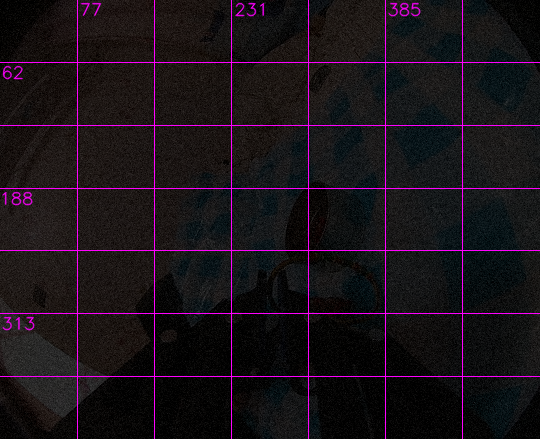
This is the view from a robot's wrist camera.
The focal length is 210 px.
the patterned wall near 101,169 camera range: 74.5 centimeters
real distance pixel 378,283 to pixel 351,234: 6.2 centimeters
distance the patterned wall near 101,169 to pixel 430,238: 117.7 centimeters
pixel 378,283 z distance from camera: 15.3 centimeters
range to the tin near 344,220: 19.8 centimeters
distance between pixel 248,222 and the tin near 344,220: 34.1 centimeters
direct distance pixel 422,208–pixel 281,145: 39.0 centimeters
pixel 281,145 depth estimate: 45.6 centimeters
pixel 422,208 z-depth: 11.8 centimeters
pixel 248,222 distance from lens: 51.3 centimeters
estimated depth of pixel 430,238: 11.0 centimeters
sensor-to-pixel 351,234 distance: 20.0 centimeters
